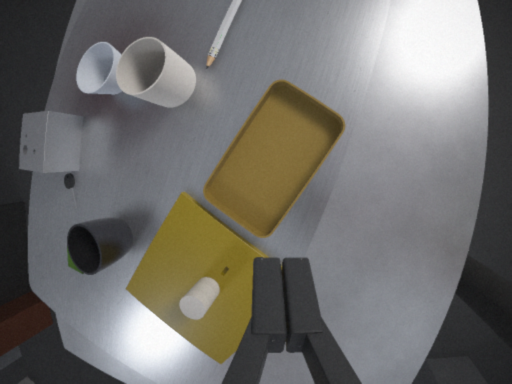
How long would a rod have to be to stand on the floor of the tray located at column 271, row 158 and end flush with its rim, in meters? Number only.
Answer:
0.015
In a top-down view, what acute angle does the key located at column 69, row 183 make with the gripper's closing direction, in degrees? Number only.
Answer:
67
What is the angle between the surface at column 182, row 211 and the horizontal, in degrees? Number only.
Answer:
0
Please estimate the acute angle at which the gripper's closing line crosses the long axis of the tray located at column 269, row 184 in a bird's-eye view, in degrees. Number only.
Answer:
57
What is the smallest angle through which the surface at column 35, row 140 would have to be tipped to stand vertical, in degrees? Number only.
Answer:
90
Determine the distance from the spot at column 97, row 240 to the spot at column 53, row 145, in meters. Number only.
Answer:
0.138
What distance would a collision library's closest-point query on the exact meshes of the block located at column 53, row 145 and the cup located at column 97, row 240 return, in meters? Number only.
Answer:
0.079
